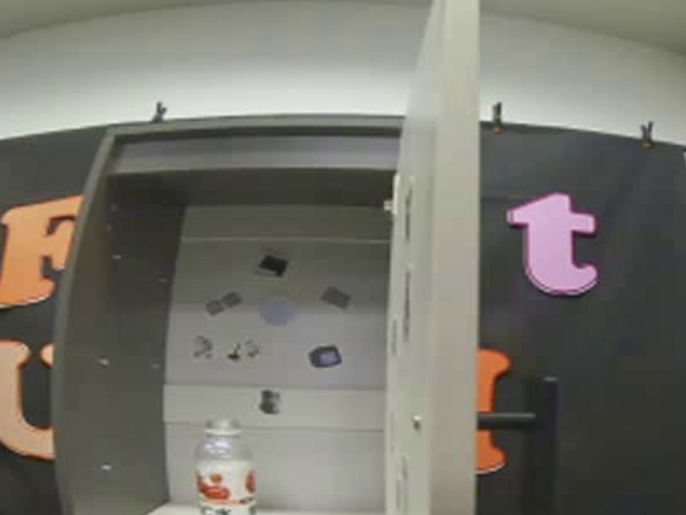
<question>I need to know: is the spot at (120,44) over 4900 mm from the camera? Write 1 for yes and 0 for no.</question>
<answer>0</answer>
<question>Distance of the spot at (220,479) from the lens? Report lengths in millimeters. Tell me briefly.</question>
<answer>The scene depth at the spot at (220,479) is 552 mm.</answer>
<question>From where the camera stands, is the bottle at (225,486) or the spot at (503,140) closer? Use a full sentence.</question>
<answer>From the camera's viewpoint, the closer of the bottle at (225,486) and the spot at (503,140) is the bottle at (225,486).</answer>
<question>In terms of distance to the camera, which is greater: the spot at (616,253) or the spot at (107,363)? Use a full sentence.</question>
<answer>Comparing the spot at (616,253) with the spot at (107,363), the object at greater depth is the spot at (616,253).</answer>
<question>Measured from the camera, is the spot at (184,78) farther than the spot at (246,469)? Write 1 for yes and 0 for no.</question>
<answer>1</answer>
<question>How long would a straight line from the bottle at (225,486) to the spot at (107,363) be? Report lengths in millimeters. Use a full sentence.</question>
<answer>The real-world distance between the bottle at (225,486) and the spot at (107,363) is approximately 244 mm.</answer>
